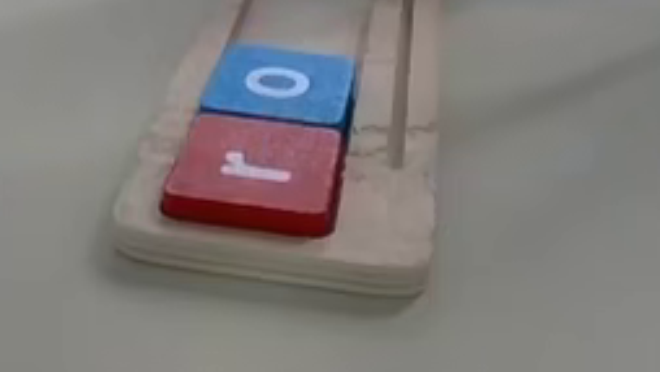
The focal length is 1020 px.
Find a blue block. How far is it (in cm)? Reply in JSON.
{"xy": [266, 81], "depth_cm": 22.6}
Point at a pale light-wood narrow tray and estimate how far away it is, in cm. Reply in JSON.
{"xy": [380, 251], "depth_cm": 18.5}
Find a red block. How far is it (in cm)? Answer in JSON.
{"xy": [248, 172], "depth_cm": 19.4}
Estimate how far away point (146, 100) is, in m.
0.241
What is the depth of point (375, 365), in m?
0.169
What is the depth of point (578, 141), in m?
0.234
